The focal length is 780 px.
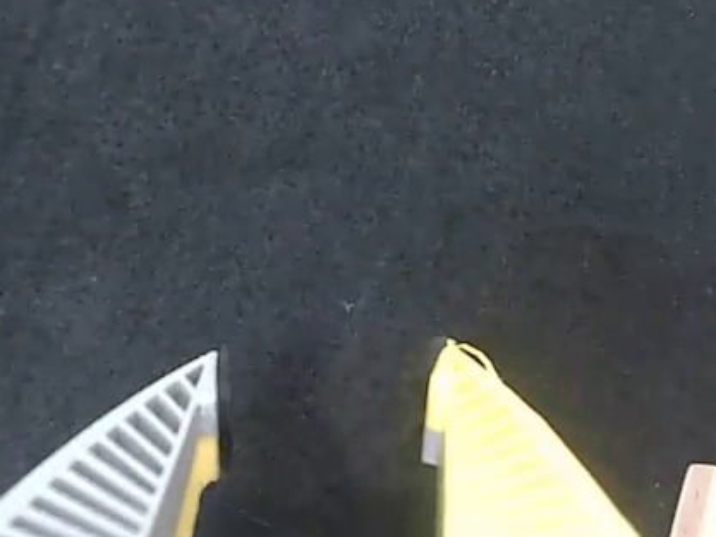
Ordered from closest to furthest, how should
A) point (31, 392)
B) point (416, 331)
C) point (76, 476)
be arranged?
point (76, 476), point (31, 392), point (416, 331)

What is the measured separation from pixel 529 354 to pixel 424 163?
47mm

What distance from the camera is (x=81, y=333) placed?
14.6 cm

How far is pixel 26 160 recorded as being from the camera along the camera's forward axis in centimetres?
14.9

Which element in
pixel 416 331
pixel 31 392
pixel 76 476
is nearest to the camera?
pixel 76 476

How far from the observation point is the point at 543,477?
0.103 meters

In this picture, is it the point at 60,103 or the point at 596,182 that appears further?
the point at 596,182

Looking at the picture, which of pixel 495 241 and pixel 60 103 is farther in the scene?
pixel 495 241

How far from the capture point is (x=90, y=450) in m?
0.101

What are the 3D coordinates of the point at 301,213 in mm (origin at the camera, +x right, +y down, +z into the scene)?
(-12, -12, 163)

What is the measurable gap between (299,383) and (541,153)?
77mm

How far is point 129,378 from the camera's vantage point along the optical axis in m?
0.147

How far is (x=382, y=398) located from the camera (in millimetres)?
160

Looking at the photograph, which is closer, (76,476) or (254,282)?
(76,476)

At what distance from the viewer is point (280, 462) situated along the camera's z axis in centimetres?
15.2

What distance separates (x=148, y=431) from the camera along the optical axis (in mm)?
108

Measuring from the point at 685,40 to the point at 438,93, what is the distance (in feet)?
0.219

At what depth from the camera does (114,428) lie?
0.347ft

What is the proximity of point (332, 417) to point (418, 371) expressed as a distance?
21mm

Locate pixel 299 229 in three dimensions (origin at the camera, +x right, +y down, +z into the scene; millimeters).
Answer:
(-12, -8, 163)

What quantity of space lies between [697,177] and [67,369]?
148 millimetres

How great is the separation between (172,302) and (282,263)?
2.4 centimetres

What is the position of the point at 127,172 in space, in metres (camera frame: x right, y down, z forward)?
(-0.047, -0.020, 0.155)
